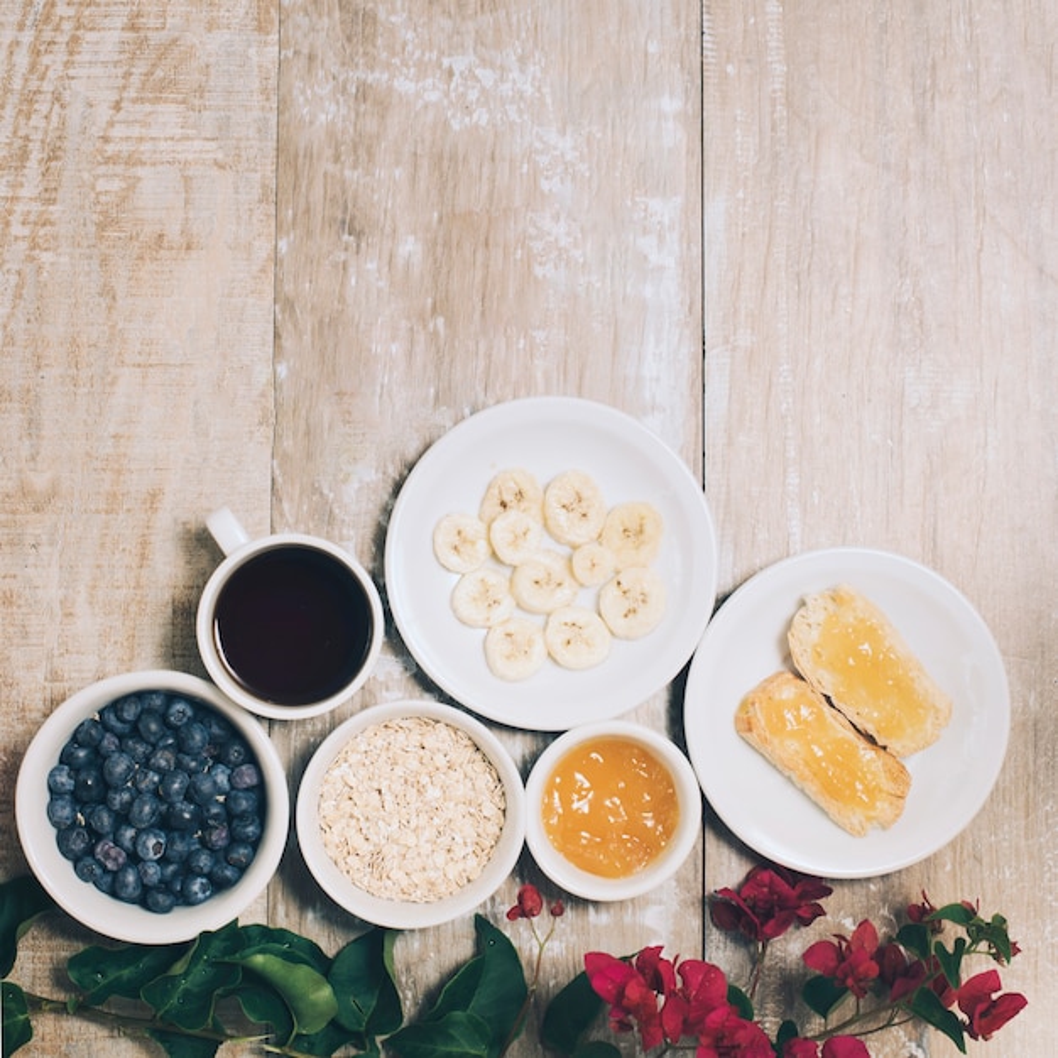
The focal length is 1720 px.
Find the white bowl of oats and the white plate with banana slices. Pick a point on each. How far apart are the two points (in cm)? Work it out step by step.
White bowl of oats: pixel (411, 813), depth: about 90.4 cm
White plate with banana slices: pixel (551, 563), depth: about 93.3 cm
Difference in the image plane: about 15.1 cm
Depth difference = 93.3 - 90.4 = 2.9 cm
Distance = sqrt(difference in the image plane^2 + depth difference^2) = sqrt(15.1^2 + 2.9^2) = 15.4 cm
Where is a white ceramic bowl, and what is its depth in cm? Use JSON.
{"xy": [87, 893], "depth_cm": 86.8}
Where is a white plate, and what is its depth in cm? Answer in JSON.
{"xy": [548, 455], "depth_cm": 93.5}
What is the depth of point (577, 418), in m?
0.921
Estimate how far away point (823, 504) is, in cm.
96.0
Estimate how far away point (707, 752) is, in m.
0.924
